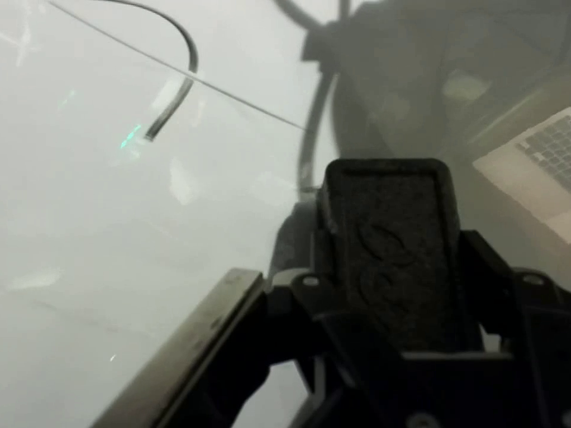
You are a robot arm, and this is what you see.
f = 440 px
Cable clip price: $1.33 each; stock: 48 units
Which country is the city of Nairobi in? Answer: Nairobi is in Kenya.
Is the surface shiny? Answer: Yes, it shows reflections.
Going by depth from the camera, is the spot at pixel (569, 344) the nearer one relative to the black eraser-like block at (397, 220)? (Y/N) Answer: Y
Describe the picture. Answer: A dark gripper holds a black block with a rounded top over a glossy whitish surface, with a dark cable at the upper left and part of a laptop at the right.
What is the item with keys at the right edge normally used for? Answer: It is a laptop, normally used for computing tasks such as typing and browsing the web.
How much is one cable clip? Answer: $1.33
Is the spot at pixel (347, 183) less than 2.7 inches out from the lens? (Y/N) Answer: N
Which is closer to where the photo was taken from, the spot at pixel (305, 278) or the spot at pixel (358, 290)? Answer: the spot at pixel (305, 278)
